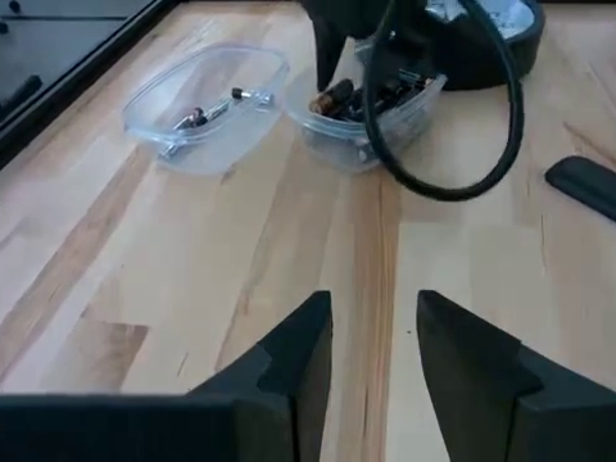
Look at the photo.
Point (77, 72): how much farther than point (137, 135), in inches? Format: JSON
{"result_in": 2.7}
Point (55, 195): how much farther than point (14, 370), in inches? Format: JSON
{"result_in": 4.1}
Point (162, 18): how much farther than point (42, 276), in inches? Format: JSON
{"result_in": 12.0}
